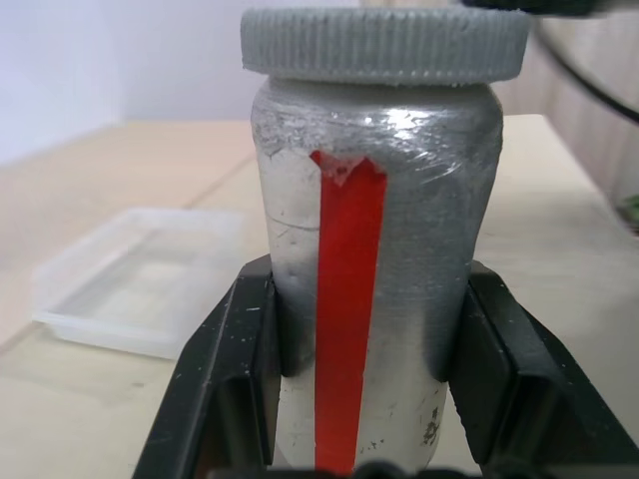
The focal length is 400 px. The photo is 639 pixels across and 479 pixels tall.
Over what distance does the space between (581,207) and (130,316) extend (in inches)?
14.61

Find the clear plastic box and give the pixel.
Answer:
[60,299]

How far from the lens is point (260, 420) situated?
2.54 inches

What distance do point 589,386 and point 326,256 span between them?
0.047m

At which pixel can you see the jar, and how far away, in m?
(418, 200), 0.059 m

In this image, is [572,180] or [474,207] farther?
[572,180]

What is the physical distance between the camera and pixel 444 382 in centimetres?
8.5

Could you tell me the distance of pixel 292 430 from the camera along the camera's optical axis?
9.4cm

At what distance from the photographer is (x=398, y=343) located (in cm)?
7.1

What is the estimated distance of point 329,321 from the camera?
0.069m

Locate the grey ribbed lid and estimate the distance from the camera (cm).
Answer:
[385,45], 5.5 cm

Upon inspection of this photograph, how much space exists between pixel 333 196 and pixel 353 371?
1.38 inches

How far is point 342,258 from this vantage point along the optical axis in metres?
0.063

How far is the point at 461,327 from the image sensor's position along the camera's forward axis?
0.253 ft

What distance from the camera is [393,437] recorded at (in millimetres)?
85

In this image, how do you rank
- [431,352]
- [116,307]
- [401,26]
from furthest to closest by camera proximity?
[116,307] > [431,352] > [401,26]

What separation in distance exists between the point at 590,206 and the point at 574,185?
0.148ft

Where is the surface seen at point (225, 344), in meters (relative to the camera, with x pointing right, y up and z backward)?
(-0.016, -0.017, -0.064)

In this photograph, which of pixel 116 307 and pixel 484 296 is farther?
pixel 116 307

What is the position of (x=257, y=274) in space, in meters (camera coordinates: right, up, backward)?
(-0.013, -0.007, -0.081)
